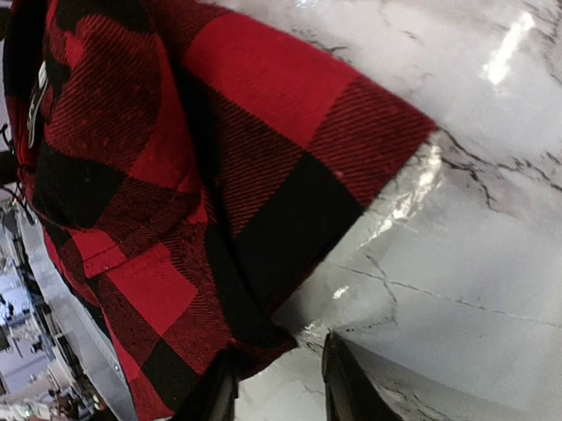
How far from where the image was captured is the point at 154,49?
0.061 meters

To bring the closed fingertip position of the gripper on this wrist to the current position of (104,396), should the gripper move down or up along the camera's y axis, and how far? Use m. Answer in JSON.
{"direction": "down", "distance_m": 0.356}

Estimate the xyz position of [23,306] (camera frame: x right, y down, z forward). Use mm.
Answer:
(-2827, 1108, 2472)

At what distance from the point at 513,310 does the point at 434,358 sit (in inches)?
1.10

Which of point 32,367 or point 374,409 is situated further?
point 32,367

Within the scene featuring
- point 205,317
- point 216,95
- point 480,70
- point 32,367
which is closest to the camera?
point 480,70

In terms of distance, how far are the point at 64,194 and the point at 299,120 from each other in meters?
0.067

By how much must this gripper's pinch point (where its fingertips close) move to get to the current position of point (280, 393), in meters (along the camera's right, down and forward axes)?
(0.002, 0.031, 0.025)

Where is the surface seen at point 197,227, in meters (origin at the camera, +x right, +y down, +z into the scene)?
(-0.022, 0.006, 0.087)

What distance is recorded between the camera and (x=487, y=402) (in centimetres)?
6.4

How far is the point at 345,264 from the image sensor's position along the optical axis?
85 mm

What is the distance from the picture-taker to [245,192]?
0.258 ft

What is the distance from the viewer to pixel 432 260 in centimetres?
6.9

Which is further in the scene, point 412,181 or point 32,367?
point 32,367

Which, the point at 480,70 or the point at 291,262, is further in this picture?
the point at 291,262

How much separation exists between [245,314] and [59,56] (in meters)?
0.094

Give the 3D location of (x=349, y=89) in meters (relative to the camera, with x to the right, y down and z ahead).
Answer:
(0.017, -0.026, 0.061)

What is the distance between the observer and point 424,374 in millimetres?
76

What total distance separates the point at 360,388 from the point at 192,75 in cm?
9.4

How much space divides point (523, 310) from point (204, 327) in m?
0.098

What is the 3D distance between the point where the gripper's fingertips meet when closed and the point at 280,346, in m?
0.006

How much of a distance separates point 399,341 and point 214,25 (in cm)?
10.4

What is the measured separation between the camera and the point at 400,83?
0.064 m

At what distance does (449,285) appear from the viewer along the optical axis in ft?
0.222

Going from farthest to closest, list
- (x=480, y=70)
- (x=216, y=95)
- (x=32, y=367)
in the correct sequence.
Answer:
(x=32, y=367) > (x=216, y=95) > (x=480, y=70)

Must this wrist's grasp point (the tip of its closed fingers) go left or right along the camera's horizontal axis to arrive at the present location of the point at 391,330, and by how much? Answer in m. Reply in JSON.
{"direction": "right", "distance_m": 0.034}

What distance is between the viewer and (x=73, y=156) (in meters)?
0.063
